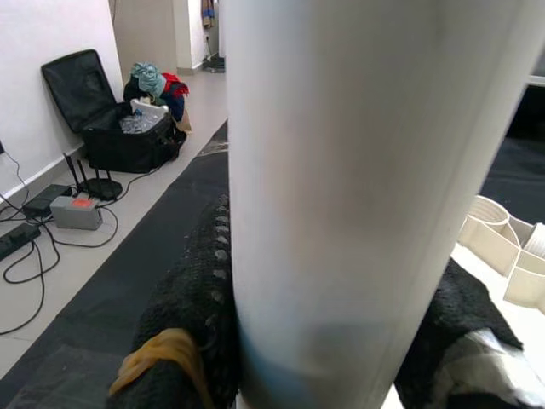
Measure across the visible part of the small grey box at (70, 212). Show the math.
Actual size ~ 16.4 cm
Opposite edges: (51, 212), (100, 212)
Size in pixels = 100 - 51 = 49 px
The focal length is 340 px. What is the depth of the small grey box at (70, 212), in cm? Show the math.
Depth = focal length * actual size / size in pixels = 340 * 16.4 / 49 = 113.8 cm
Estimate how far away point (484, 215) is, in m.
0.324
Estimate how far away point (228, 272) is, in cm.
6.2
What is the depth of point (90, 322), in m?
0.232
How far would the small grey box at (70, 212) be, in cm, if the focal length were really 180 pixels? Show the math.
Depth = focal length * actual size / size in pixels = 180 * 16.4 / 49 = 60.2 cm
